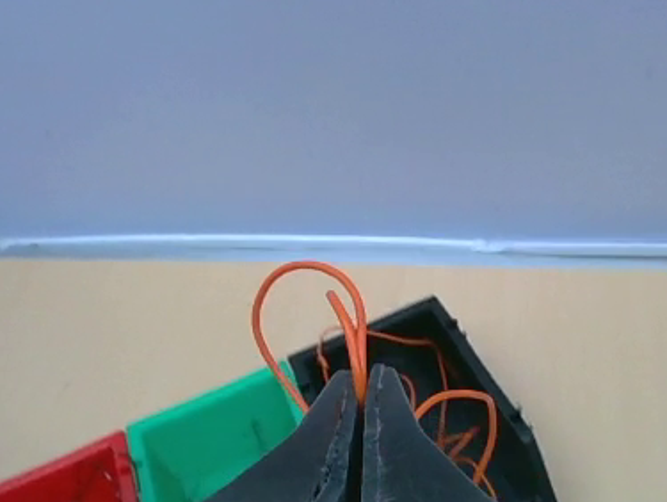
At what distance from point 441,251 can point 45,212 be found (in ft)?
1.413

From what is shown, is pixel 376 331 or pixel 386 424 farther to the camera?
pixel 376 331

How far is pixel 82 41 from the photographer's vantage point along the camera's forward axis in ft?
2.009

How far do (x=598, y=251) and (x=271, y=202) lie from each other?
313mm

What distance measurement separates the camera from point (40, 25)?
611 millimetres

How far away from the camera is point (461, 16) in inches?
20.38

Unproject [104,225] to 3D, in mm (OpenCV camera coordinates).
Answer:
(-245, -27, 779)

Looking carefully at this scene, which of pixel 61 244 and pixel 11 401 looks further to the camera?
pixel 61 244

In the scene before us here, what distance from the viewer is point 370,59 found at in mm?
559

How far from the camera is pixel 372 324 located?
50.8 centimetres

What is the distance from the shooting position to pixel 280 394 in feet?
1.660

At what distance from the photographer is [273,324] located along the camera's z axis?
635 millimetres

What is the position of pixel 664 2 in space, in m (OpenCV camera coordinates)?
(0.227, -0.171, 0.473)

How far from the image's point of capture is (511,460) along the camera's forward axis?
44.1 cm

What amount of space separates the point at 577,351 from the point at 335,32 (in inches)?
12.32

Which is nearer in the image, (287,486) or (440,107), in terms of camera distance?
(287,486)

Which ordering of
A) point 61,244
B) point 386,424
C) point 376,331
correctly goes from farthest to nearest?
point 61,244, point 376,331, point 386,424

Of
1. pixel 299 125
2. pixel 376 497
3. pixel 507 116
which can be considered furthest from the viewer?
pixel 299 125

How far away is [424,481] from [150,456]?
0.430 meters

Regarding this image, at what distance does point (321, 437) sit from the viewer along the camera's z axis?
10.2 centimetres

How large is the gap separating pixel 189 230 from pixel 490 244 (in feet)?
1.025

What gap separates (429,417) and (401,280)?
16.8 cm

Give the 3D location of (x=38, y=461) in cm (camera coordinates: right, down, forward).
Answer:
(-23.9, 17.2, 58.0)
